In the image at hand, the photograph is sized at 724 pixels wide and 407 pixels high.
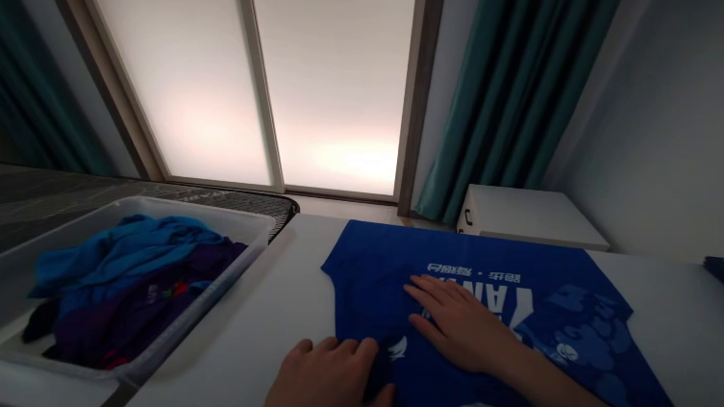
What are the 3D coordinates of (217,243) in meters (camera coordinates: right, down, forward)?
(-0.260, 0.091, 0.588)

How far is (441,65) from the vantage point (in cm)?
110.6

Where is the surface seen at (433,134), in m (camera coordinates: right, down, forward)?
(0.331, -0.422, 1.333)

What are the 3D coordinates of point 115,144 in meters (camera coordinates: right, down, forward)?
(-1.621, -0.523, 2.027)

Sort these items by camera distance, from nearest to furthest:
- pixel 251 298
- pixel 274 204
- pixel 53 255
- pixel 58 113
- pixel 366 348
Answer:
pixel 366 348 < pixel 251 298 < pixel 53 255 < pixel 274 204 < pixel 58 113

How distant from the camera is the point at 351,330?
415 millimetres

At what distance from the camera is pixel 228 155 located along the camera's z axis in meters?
2.001

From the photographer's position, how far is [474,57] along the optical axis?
3.210ft

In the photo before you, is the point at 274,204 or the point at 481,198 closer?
the point at 274,204

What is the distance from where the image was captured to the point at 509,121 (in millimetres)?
1136

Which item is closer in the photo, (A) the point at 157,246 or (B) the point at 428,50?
(A) the point at 157,246

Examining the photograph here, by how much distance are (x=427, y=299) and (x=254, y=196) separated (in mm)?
813

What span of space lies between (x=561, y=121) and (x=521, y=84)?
11.13 inches

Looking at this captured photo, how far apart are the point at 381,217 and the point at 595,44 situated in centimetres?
146.1

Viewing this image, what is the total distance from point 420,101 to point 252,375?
4.247 feet

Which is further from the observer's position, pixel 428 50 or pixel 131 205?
pixel 428 50

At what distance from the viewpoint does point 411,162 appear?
1.535 m

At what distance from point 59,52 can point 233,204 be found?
160.4 centimetres

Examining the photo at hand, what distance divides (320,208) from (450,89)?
1.250m

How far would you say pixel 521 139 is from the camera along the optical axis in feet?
3.890

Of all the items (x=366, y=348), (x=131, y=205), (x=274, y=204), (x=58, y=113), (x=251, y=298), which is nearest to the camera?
(x=366, y=348)

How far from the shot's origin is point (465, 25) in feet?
3.098

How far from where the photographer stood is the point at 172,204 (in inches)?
23.11
